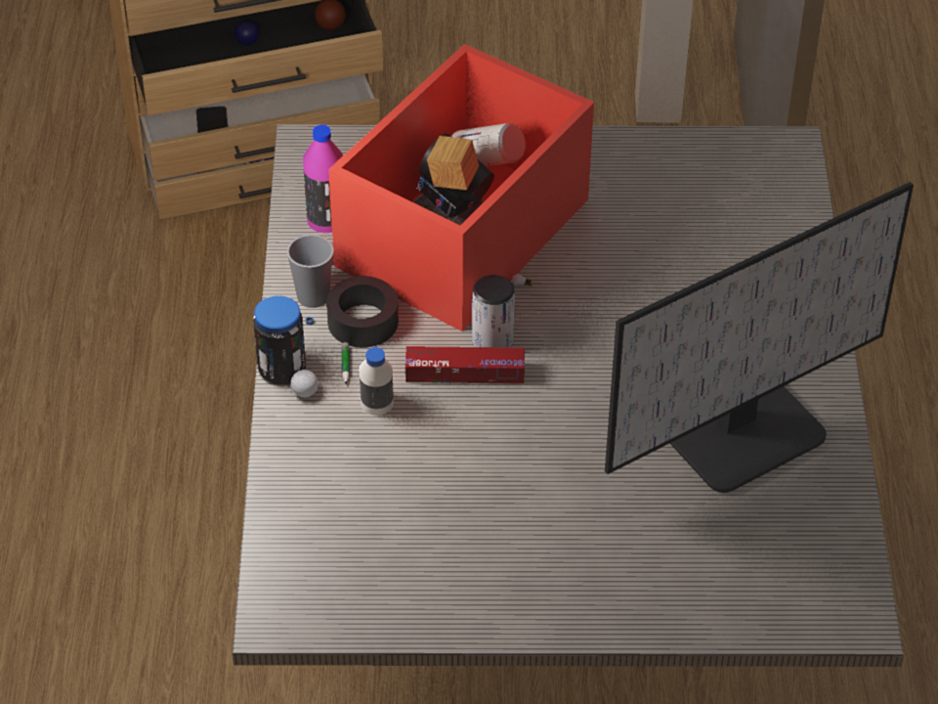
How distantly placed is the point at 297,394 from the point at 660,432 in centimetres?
58.7

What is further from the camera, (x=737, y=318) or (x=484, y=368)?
(x=484, y=368)

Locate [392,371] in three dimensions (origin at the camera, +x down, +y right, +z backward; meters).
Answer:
(0.030, -0.119, -3.517)

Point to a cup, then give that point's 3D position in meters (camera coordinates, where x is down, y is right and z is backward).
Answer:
[311,269], at (-0.132, -0.253, -3.636)

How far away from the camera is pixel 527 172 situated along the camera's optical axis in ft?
11.900

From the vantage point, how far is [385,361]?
138.04 inches

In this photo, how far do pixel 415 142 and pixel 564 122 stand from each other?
0.268 meters

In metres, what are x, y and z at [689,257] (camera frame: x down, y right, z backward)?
(-0.158, 0.369, -3.801)

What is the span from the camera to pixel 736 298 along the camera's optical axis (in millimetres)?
3268

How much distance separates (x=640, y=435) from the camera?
3.364 m

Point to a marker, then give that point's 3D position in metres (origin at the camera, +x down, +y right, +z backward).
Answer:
(345, 361), at (0.015, -0.197, -3.620)

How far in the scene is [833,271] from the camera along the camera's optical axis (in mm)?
3370

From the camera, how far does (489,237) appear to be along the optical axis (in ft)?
11.844

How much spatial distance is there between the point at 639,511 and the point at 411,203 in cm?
60.4

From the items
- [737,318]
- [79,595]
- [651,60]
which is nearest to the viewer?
[737,318]

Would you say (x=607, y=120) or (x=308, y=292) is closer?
(x=308, y=292)

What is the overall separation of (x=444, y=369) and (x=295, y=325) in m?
0.247

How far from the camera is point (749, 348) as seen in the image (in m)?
3.378

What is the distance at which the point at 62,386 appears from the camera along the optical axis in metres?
4.663
